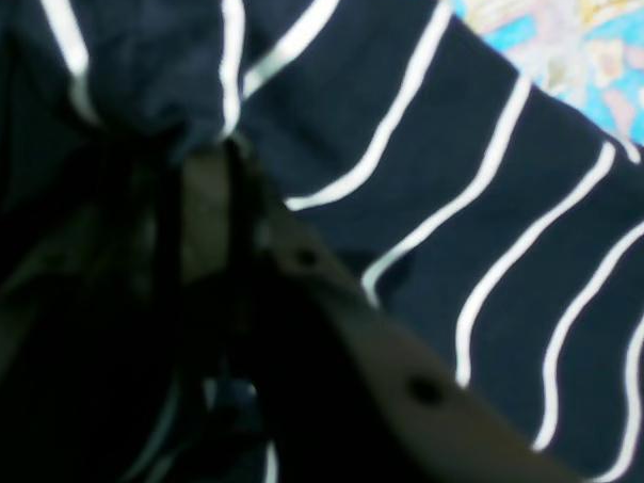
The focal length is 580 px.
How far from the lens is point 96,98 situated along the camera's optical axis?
8.9 cm

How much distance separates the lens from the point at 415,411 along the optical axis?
6.8cm

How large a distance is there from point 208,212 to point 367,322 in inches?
1.28

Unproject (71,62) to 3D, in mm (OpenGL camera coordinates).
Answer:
(-40, 29, -86)

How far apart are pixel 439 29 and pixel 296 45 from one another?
35mm

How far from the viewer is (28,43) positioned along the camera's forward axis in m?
0.083

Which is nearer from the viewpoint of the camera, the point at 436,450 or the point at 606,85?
the point at 436,450

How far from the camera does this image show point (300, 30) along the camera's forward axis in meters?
0.110

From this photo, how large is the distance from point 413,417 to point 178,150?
57mm

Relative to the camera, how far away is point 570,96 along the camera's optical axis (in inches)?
6.20

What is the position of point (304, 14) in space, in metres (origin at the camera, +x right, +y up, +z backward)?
(-0.004, 0.043, -0.109)

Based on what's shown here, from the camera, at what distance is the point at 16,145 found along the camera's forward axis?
0.282 feet

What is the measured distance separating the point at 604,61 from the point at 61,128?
0.446 ft

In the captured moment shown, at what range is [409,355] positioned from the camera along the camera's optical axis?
0.248 ft

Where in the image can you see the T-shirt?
[461, 245]

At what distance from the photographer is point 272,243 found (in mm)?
90
